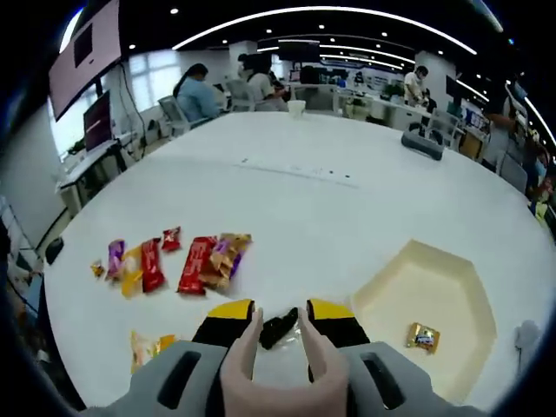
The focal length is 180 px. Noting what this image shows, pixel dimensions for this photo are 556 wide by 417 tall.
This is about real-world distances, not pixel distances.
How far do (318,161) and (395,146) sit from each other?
1.073ft

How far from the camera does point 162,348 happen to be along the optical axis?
0.11 metres

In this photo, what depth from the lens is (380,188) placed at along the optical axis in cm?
31.2

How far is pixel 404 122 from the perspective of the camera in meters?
1.81

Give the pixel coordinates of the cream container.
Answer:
(452, 278)

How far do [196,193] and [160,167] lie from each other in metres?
0.25

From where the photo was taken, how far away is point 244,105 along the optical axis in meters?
1.99

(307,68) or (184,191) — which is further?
(307,68)

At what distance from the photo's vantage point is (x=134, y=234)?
248mm

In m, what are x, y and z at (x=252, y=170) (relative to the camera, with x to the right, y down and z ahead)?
(-0.059, -0.093, 0.373)

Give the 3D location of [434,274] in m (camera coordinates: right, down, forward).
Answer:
(0.196, 0.075, 0.165)

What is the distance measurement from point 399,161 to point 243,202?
415 mm

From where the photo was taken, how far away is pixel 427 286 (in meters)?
0.16

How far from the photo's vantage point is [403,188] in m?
0.31

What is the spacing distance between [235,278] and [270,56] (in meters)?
3.96

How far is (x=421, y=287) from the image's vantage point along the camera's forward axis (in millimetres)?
158

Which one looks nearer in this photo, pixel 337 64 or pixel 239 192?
pixel 239 192

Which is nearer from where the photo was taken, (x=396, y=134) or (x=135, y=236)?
(x=135, y=236)
